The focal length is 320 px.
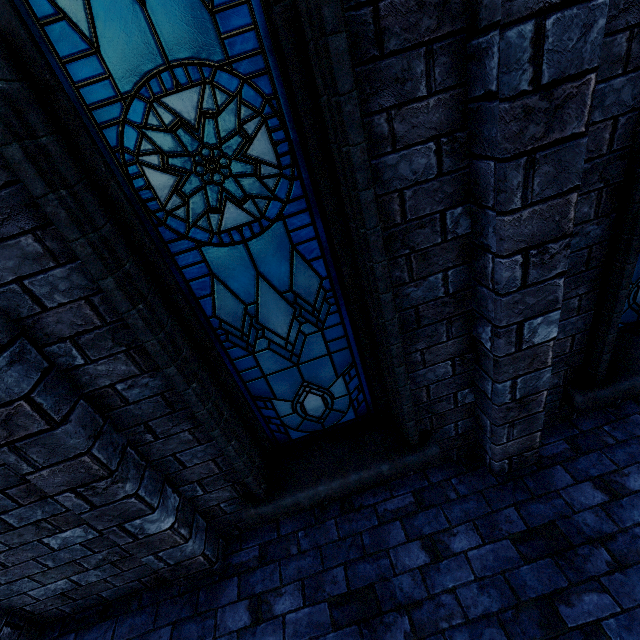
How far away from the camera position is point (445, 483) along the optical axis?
297 cm

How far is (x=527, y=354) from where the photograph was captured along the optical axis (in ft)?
7.02

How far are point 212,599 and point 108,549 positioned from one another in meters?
0.97

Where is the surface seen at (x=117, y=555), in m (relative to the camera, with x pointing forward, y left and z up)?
(2.57, 1.63, -1.89)

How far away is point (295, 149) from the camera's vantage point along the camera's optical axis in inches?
68.5

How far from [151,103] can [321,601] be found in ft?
11.4

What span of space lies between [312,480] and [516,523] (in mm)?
1674

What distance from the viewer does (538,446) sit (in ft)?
9.01

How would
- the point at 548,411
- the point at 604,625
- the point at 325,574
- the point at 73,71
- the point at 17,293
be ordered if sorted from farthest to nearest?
the point at 548,411, the point at 325,574, the point at 604,625, the point at 17,293, the point at 73,71

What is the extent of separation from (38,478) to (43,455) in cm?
22

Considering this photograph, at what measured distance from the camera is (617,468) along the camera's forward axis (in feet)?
8.82

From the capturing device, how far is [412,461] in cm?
269

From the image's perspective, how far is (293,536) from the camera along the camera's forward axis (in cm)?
296

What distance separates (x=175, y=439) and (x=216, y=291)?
1.15m

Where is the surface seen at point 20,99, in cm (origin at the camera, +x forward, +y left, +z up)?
(129, 121, 89)

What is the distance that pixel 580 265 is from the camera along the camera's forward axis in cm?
219

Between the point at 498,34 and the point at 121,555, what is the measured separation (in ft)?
13.2

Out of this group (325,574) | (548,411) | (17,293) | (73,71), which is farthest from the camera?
(548,411)

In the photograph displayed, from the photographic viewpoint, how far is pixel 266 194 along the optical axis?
6.00 feet

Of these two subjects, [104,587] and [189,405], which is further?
[104,587]

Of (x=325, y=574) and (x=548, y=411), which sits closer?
(x=325, y=574)

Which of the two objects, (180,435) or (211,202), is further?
(180,435)

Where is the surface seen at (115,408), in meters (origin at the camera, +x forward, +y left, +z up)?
(2.10, 1.34, -0.58)
